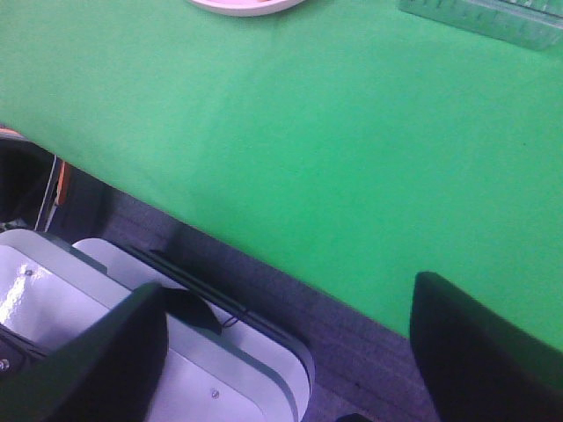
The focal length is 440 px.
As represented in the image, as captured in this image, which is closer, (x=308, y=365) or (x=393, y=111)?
(x=393, y=111)

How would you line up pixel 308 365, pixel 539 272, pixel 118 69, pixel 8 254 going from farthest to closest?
pixel 308 365 > pixel 8 254 > pixel 118 69 > pixel 539 272

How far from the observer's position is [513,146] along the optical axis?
333 millimetres

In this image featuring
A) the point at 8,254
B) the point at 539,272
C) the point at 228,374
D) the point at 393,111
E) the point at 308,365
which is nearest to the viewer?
the point at 539,272

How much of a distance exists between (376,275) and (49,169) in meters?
0.969

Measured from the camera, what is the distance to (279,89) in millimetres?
372

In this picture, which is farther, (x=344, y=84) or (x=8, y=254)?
(x=8, y=254)

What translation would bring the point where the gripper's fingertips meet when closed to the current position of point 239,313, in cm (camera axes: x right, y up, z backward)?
(-7.3, -17.5, -64.8)

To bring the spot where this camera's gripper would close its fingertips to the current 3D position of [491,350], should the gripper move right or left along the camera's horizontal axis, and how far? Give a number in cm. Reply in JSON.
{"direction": "right", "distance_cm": 3.8}

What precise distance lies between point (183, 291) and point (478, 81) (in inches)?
22.57

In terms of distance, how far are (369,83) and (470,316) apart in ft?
0.961

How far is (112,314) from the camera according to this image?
9.6cm

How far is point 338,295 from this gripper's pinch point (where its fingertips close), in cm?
22.5

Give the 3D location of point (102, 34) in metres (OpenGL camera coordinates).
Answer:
(-0.166, 0.149, -0.411)

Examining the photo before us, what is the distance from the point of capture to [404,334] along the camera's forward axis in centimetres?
32.4

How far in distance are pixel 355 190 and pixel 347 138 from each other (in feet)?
0.142

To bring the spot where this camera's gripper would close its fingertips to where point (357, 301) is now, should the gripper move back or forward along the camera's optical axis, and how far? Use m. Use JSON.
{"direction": "forward", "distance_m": 0.213}

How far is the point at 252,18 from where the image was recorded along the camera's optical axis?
0.387 meters

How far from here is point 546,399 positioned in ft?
0.209

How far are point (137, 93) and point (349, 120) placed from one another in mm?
190

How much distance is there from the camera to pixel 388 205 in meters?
0.341

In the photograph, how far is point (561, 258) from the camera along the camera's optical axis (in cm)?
31.4

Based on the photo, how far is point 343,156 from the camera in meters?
0.353

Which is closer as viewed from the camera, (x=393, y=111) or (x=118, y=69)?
(x=393, y=111)

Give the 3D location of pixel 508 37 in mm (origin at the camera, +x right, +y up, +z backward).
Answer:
(174, 121, -340)

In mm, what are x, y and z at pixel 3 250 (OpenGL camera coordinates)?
(-366, -72, -587)

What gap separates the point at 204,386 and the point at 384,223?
0.309 metres
